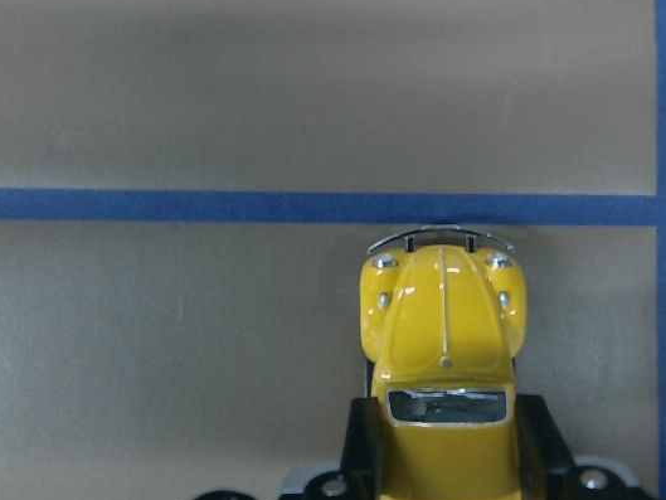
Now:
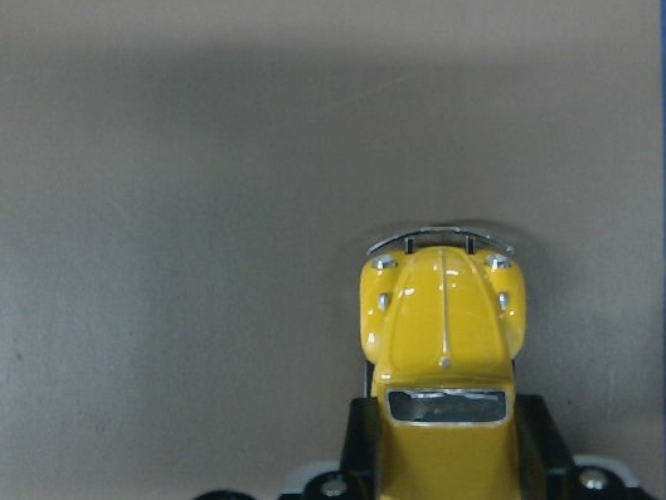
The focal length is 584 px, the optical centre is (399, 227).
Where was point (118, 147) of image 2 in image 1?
[108, 424]
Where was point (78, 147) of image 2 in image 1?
[67, 424]
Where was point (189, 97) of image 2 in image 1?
[180, 372]
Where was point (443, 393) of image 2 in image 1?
moved
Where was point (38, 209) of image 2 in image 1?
[26, 487]
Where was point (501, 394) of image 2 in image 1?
moved
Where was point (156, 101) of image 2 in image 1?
[147, 376]
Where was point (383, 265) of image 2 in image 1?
moved
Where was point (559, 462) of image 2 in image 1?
on the gripper
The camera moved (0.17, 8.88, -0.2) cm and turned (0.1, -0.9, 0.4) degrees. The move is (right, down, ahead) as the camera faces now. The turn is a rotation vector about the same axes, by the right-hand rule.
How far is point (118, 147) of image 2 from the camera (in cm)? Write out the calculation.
Same point in image 1: (108, 424)
Lens distortion: small
Without the rotation = (108, 424) rotated by (-0.1, 0.9, -0.4) degrees = (121, 426)
Disparity in y = 426 − 147 = 279 px
Pixels from centre = 426 − 227 = 199 px
Depth = (focal length × move down − pixels from centre × move ahead) / disparity = (584 × 8.88 − 199 × (-0.2)) / 279 = (5185.92 − (-39.8)) / 279 = 5225.72 / 279 = 18.7 cm
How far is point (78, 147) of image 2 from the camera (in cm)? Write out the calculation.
Same point in image 1: (67, 424)
Lens distortion: small
Without the rotation = (67, 424) rotated by (-0.1, 0.9, -0.4) degrees = (80, 426)
Disparity in y = 426 − 147 = 279 px
Pixels from centre = 426 − 227 = 199 px
Depth = (focal length × move down − pixels from centre × move ahead) / disparity = (584 × 8.88 − 199 × (-0.2)) / 279 = (5185.92 − (-39.8)) / 279 = 5225.72 / 279 = 18.7 cm
